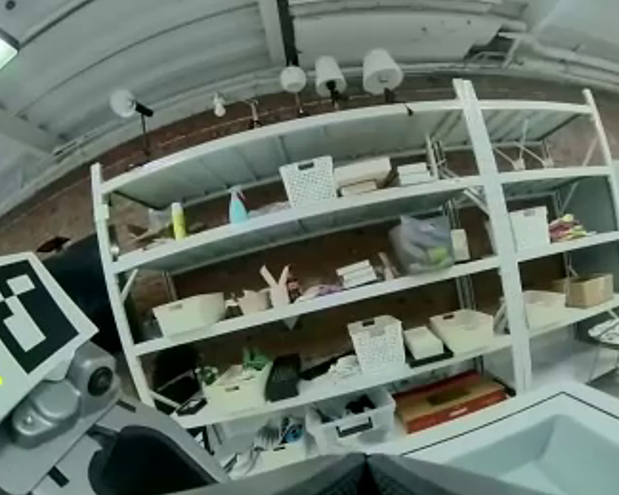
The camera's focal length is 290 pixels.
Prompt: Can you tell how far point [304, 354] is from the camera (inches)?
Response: 76.4

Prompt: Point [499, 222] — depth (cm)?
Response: 130.2

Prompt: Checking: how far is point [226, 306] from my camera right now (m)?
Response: 1.625

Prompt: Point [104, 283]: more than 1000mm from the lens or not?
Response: Yes.

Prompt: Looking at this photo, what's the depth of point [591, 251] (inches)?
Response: 63.1

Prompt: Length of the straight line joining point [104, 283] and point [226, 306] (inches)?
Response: 32.4

